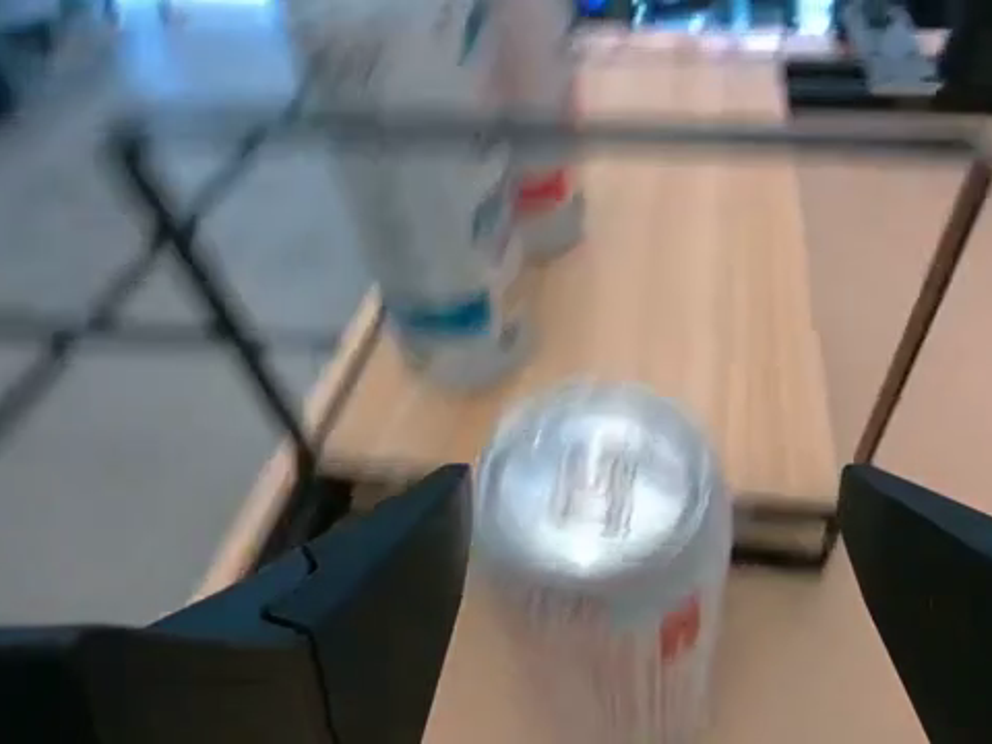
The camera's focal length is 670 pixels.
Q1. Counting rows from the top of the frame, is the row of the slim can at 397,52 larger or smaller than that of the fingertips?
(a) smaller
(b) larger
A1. (a) smaller

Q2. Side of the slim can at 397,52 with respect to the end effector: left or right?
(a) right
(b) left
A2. (b) left

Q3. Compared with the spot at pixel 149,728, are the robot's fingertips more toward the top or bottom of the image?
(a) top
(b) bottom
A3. (a) top

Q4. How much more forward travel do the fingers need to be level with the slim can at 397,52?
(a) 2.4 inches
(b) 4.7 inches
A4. (b) 4.7 inches

